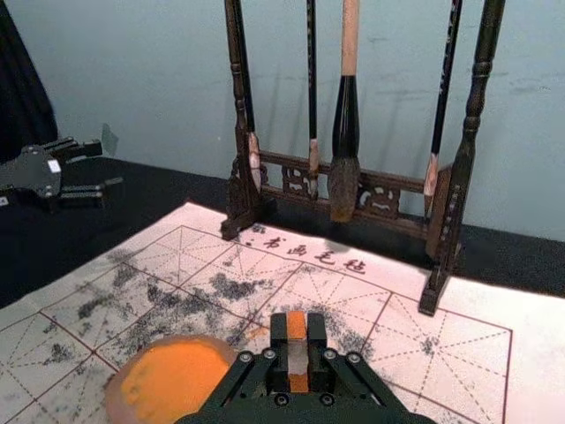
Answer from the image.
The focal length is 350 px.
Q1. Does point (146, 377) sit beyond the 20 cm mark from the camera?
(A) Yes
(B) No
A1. (A) Yes

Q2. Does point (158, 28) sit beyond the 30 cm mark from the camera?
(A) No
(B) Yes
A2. (B) Yes

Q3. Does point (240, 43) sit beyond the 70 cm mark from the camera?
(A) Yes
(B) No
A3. (B) No

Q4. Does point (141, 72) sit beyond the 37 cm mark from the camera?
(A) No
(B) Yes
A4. (B) Yes

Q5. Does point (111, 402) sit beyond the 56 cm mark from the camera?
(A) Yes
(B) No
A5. (B) No

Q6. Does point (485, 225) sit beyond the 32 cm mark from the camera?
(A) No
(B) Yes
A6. (B) Yes

